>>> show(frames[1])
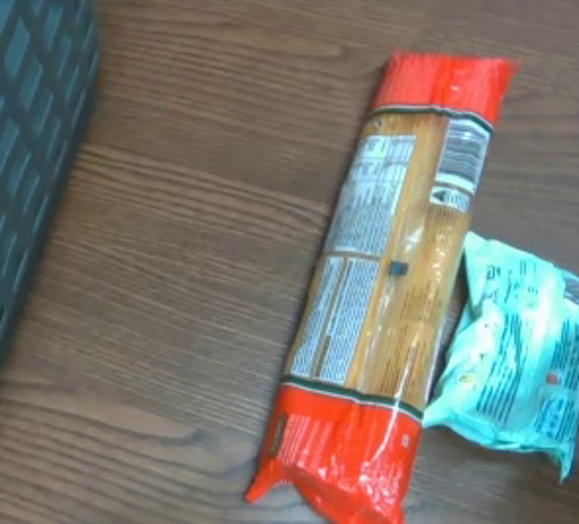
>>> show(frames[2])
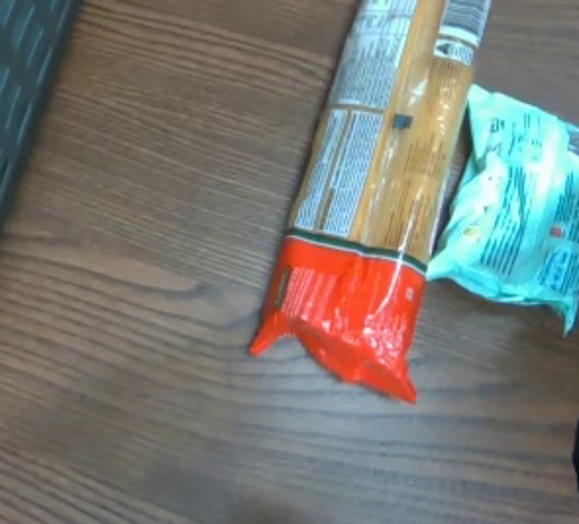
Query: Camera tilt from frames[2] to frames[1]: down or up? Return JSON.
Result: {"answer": "up"}
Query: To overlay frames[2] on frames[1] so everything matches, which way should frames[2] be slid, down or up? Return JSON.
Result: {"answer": "down"}
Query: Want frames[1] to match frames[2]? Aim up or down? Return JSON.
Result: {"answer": "down"}
